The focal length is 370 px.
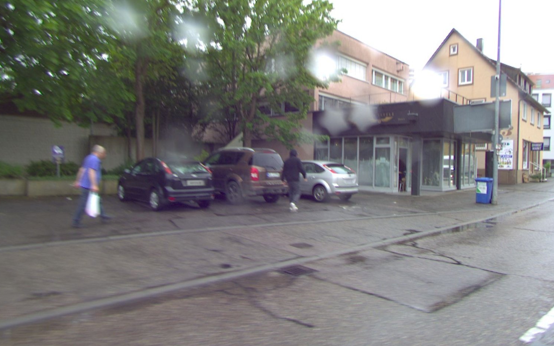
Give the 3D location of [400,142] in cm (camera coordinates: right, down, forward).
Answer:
(634, -152, 1887)

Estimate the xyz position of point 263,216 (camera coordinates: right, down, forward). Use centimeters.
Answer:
(-35, 109, 964)

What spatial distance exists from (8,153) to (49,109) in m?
6.85

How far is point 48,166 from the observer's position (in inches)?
601

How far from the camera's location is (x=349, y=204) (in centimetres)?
1297

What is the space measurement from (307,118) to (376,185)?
18.3 ft

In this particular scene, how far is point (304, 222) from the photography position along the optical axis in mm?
9369

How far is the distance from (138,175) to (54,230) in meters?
3.74

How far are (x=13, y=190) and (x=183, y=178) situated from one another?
6257mm

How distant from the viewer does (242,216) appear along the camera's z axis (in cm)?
957

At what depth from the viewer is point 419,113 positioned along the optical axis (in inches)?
675

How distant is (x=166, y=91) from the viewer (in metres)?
21.1

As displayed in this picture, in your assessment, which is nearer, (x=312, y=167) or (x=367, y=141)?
(x=312, y=167)

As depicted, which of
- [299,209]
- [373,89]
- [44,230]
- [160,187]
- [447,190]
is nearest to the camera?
[44,230]

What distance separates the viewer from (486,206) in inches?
549

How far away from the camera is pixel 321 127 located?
69.0 feet

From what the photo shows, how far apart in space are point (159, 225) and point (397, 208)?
788 centimetres

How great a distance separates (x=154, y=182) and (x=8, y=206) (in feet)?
12.8

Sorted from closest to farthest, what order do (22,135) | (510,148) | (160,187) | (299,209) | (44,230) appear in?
(44,230), (160,187), (299,209), (22,135), (510,148)

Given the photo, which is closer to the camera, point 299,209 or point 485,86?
point 299,209

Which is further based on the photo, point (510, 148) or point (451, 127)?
point (510, 148)

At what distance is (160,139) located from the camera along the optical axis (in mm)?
21144

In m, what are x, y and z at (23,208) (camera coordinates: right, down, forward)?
(-6.74, 0.91, 9.76)
